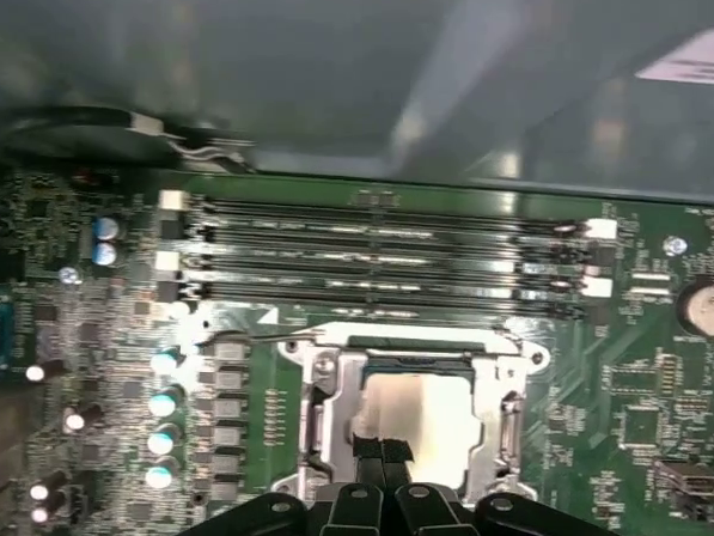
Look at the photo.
Please estimate how far point 580,290 lies from point 528,181. Report lengths in mm. approx. 44 millimeters
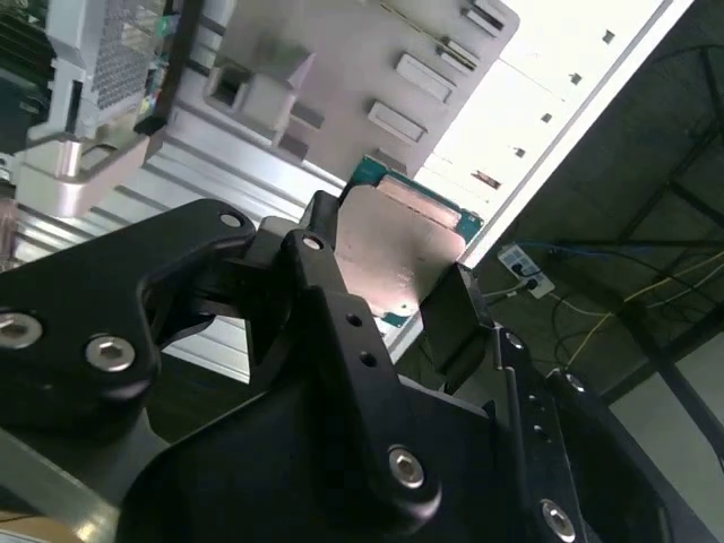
Please estimate how far point 487,363 lies from point 490,226. Report lengths in mm. approx. 403 millimeters
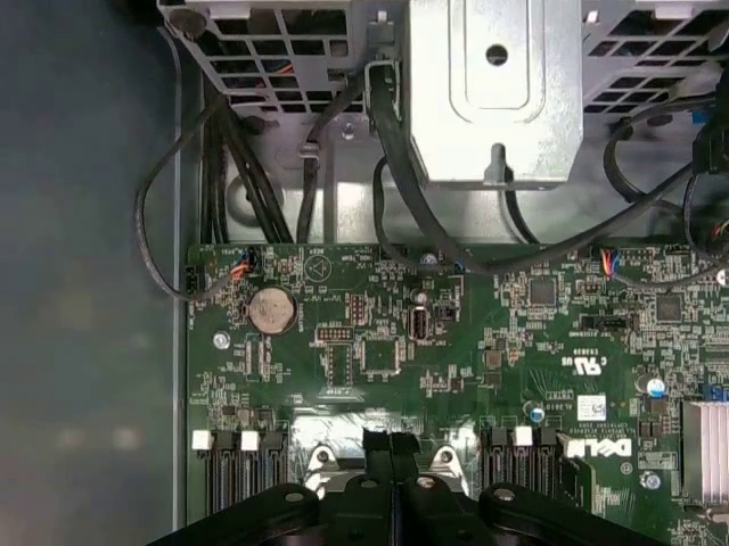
Please estimate how far point 297,220 lies from point 530,462. Report lengths in mm. approx. 157 millimeters
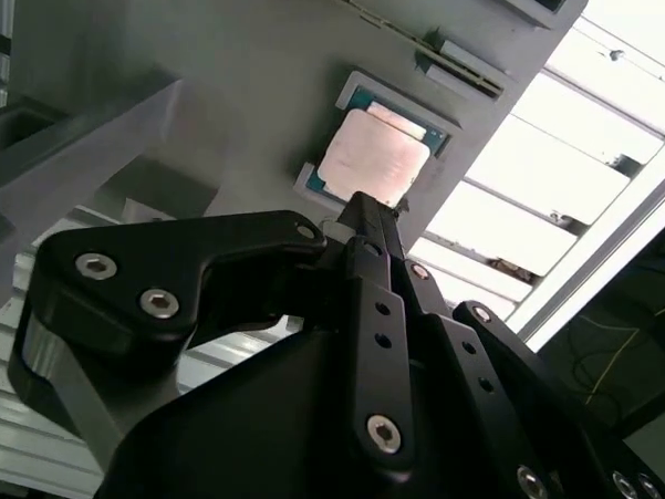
Please estimate how far point 426,47 lies from point 215,205. Report lengths in mm. approx. 132 millimeters
